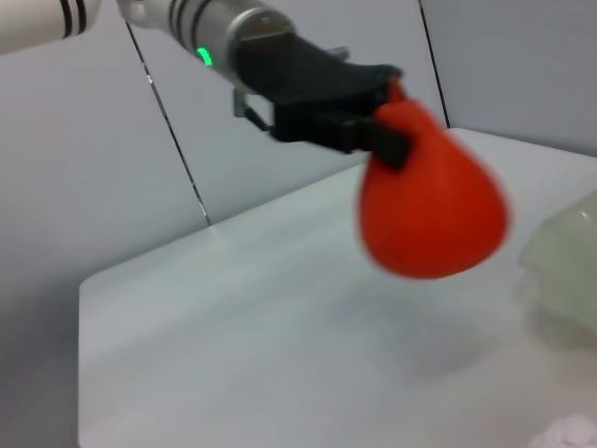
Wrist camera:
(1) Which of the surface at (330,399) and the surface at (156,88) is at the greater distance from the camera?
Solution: The surface at (156,88).
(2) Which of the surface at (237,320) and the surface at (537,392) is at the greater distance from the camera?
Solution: The surface at (237,320).
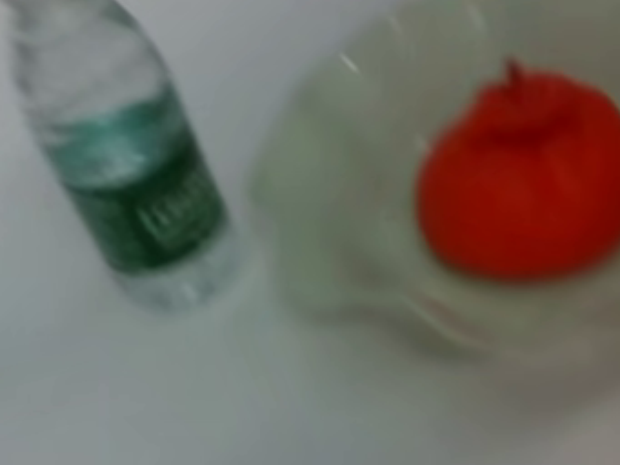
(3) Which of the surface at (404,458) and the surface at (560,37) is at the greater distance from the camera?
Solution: The surface at (560,37).
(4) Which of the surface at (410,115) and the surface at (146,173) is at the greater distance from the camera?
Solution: The surface at (410,115).
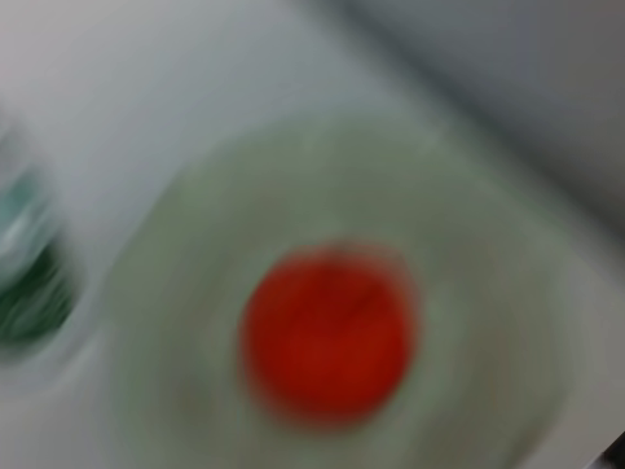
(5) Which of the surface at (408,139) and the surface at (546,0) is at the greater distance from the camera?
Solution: The surface at (408,139).
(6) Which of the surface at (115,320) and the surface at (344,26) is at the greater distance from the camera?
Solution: The surface at (344,26).
